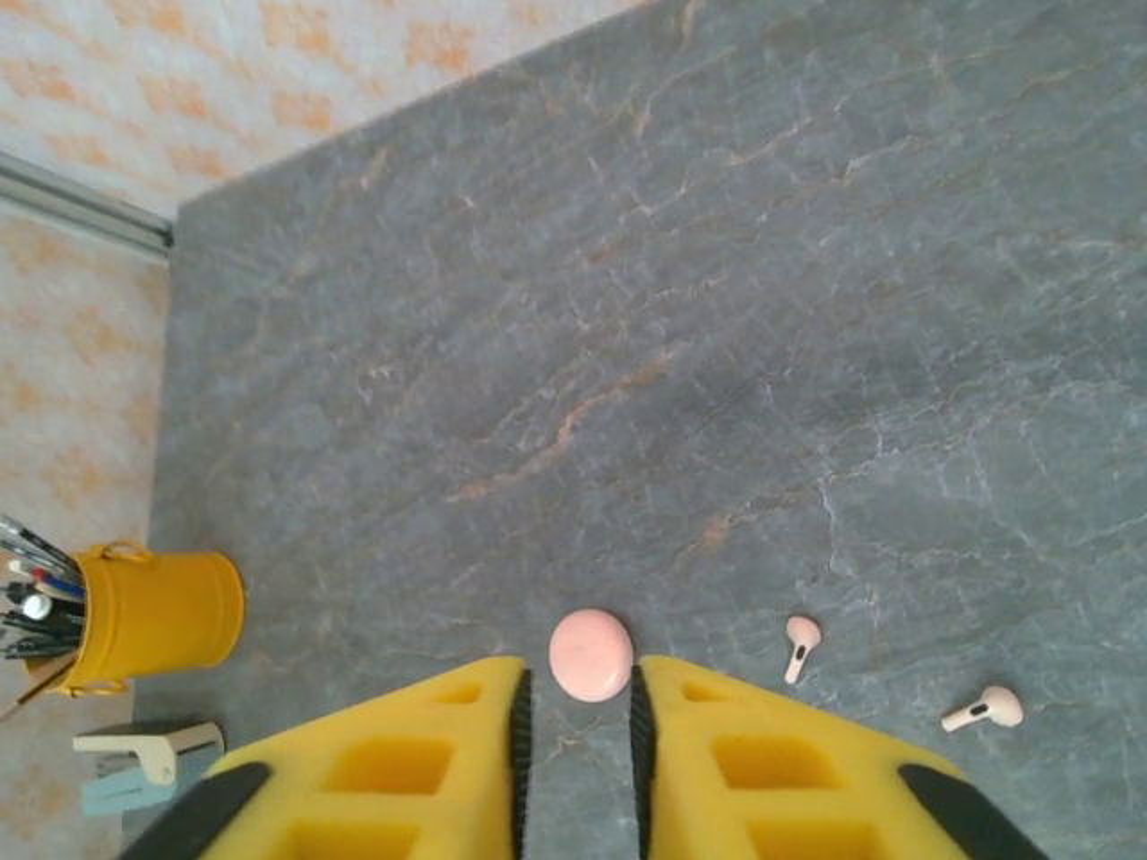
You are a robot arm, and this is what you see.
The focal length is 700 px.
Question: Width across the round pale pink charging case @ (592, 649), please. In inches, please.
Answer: Side to side, the width of the round pale pink charging case @ (592, 649) is about 1.8 in.

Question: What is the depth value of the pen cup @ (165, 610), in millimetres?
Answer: The pen cup @ (165, 610) is at a depth of 505 mm.

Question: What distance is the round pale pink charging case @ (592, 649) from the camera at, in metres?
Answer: The z-distance from the camera to the round pale pink charging case @ (592, 649) is 0.382 m.

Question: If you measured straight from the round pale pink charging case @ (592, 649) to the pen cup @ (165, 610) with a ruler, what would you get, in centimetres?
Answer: The actual distance between the round pale pink charging case @ (592, 649) and the pen cup @ (165, 610) is close to 33.3 cm.

